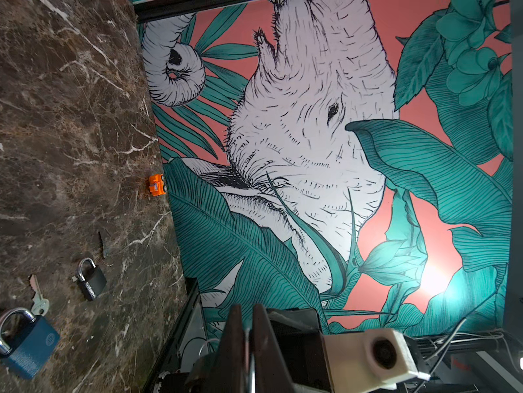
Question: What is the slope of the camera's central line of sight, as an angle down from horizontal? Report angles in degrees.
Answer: 0

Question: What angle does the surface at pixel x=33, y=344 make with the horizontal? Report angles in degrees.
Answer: 1

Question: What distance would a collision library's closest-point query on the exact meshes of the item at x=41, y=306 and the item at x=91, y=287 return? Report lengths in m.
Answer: 0.04

